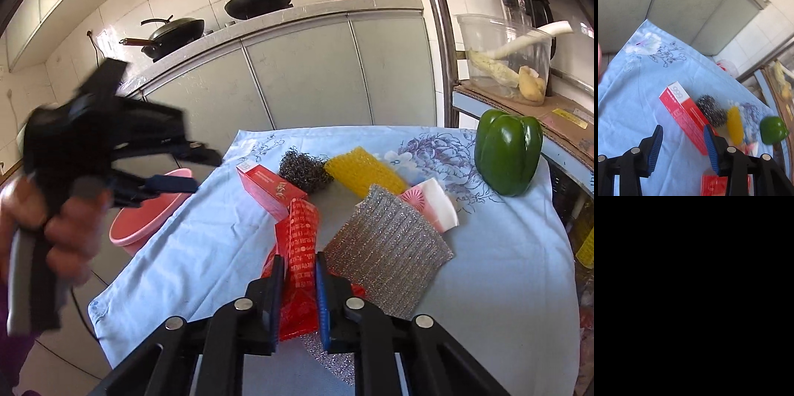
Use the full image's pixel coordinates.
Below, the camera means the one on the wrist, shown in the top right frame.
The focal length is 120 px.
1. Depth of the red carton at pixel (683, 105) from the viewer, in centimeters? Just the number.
18.0
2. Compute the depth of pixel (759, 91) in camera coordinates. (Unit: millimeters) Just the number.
610
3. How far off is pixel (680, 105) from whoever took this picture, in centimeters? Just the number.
17.9
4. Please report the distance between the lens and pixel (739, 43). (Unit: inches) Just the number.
37.1
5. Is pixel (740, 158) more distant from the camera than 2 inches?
yes
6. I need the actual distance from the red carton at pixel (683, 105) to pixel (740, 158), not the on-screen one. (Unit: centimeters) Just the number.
12.5
